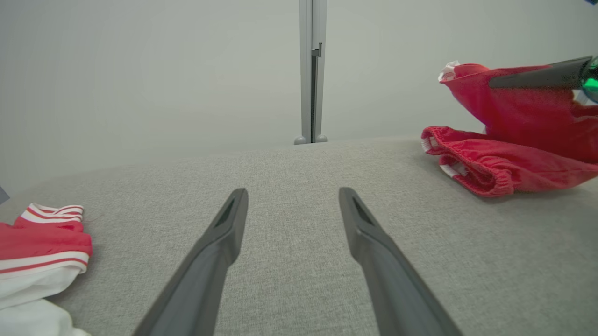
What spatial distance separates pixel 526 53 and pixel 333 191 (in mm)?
955

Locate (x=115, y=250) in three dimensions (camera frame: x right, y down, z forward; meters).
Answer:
(-0.171, 0.068, 0.206)

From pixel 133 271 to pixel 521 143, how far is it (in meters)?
0.435

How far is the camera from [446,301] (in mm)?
161

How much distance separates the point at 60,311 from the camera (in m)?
0.146

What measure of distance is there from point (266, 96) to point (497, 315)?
26.11 inches

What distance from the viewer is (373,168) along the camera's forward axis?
316 mm

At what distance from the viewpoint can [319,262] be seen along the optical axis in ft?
0.623

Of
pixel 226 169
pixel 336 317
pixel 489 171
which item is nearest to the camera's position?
pixel 336 317

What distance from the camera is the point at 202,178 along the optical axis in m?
0.314

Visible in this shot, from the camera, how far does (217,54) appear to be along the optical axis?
1.934 feet

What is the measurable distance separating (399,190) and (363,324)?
0.531ft

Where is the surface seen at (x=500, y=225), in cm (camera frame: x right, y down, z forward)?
(19.6, 4.6, 21.5)

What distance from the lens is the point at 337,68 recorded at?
0.665 metres

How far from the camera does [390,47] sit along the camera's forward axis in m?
0.653

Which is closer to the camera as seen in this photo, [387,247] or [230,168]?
[387,247]

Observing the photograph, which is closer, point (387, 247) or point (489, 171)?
point (387, 247)

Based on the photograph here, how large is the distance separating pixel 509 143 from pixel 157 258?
38.4 centimetres

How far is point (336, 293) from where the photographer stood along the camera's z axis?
0.168 metres

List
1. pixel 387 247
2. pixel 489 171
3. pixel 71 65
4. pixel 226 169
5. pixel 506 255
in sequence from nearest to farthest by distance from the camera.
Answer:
pixel 387 247, pixel 506 255, pixel 489 171, pixel 226 169, pixel 71 65

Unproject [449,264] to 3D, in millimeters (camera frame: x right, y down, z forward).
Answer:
(123, 71, 184)

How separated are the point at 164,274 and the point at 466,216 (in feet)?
0.942

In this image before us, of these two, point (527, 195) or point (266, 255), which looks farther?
point (527, 195)
